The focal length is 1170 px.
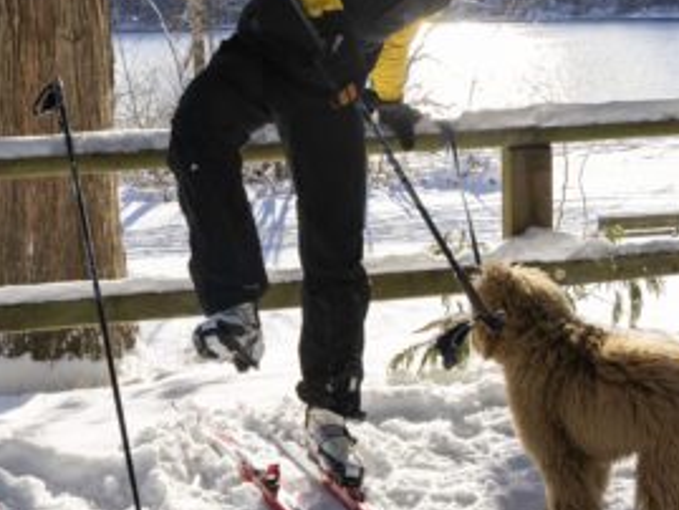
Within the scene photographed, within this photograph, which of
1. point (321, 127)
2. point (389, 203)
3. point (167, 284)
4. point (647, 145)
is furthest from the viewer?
point (647, 145)

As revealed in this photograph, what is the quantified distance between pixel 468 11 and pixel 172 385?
70.7ft

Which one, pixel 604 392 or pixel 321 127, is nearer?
pixel 604 392

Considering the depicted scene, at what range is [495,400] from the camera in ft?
14.9

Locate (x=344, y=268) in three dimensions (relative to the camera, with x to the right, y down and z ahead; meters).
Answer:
(0.02, 0.04, 3.78)

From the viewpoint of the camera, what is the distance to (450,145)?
431 cm

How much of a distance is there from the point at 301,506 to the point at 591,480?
2.99ft

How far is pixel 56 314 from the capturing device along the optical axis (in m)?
4.24

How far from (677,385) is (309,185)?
4.30 feet

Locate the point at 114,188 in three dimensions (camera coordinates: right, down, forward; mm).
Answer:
(-1099, -329, 5706)

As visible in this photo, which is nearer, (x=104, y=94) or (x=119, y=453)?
(x=119, y=453)

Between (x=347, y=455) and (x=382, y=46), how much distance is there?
138cm

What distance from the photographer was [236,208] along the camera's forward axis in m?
3.80

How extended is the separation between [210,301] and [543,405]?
1160 millimetres

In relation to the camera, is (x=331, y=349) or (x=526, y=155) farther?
(x=526, y=155)

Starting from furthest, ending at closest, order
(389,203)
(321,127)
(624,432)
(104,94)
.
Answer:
(389,203)
(104,94)
(321,127)
(624,432)

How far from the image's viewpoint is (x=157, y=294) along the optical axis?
4.39 m

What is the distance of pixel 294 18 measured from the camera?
3669 mm

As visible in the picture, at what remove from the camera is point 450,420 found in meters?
4.40

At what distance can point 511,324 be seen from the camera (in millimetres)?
3289

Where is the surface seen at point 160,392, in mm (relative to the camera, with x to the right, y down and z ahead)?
(-727, 556, 4765)

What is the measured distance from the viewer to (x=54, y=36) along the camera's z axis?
17.1 ft

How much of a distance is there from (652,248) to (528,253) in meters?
0.55
